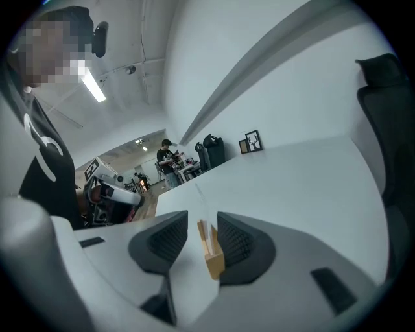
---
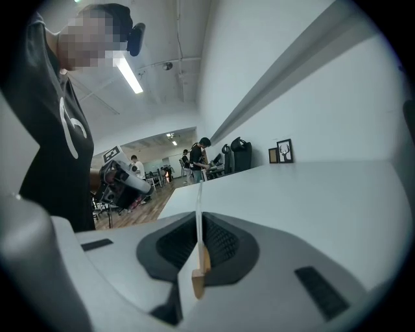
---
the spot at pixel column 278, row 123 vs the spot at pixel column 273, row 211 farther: the spot at pixel column 278, row 123
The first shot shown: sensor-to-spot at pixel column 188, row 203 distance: 0.43 m
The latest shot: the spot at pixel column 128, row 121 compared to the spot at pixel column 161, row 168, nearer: the spot at pixel column 128, row 121
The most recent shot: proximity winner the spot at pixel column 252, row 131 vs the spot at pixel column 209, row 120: the spot at pixel column 252, row 131
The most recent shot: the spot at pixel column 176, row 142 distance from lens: 4.59 m
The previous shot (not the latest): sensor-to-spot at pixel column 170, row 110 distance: 2.11 m
